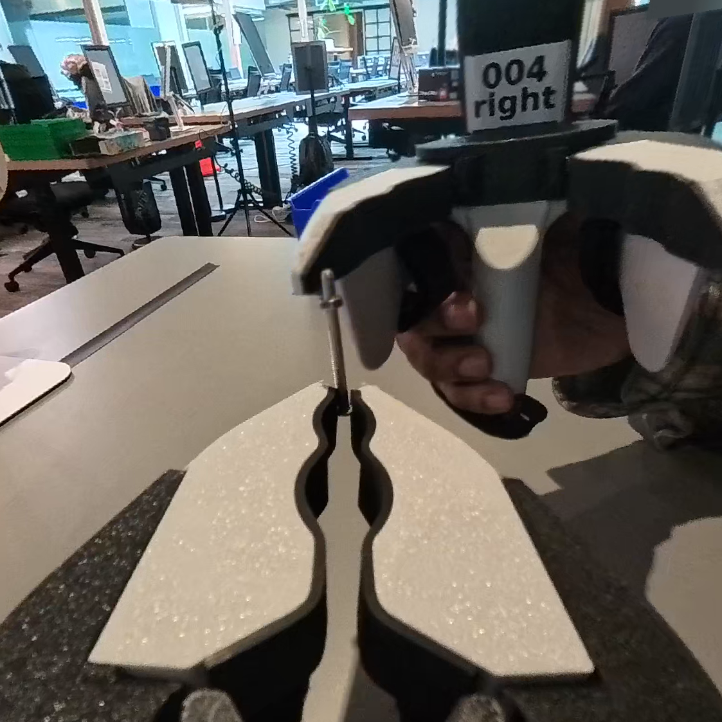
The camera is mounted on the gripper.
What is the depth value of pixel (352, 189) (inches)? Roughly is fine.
Looks like 7 inches.
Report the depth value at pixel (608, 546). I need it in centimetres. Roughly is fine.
Roughly 27 centimetres from the viewpoint.
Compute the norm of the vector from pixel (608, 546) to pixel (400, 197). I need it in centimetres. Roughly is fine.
Approximately 22 centimetres.
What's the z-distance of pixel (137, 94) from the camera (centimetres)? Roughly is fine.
The depth is 368 centimetres.
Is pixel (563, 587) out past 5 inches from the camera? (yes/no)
No.
